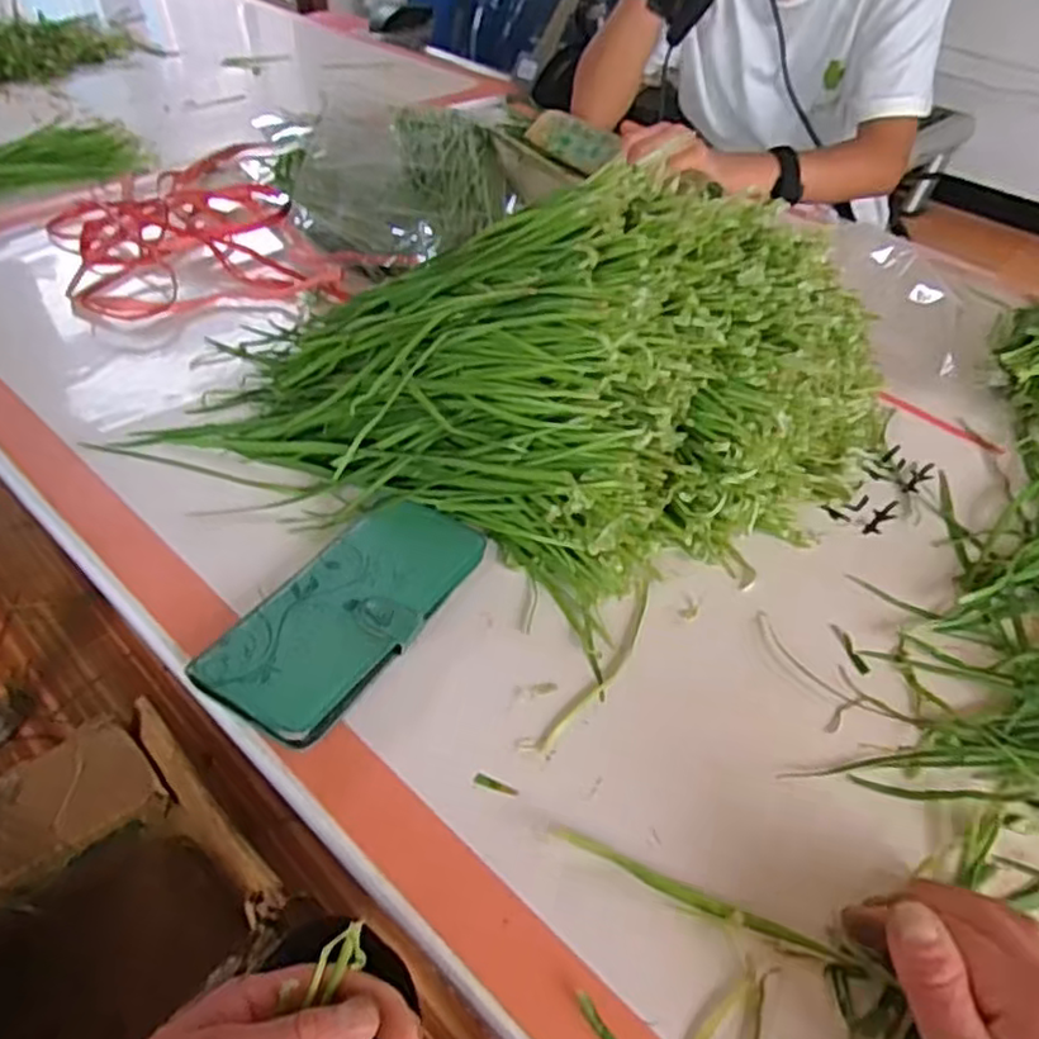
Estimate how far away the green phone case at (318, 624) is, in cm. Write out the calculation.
Opposite edges: (238, 715), (441, 513)
Real span: about 15.7 cm
Span in pixels = sqrt((441 - 238)^2 + (715 - 513)^2) = 286 px
Focal length: about 810 px
Depth = focal length * real span / span in pixels = 810 * 15.7 / 286 = 44.5 cm
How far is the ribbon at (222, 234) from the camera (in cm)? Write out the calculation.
Opposite edges: (67, 298), (409, 259)
Real span: about 31.9 cm
Span in pixels = sqrt((409 - 67)^2 + (298 - 259)^2) = 344 px
Depth = focal length * real span / span in pixels = 810 * 31.9 / 344 = 75.1 cm
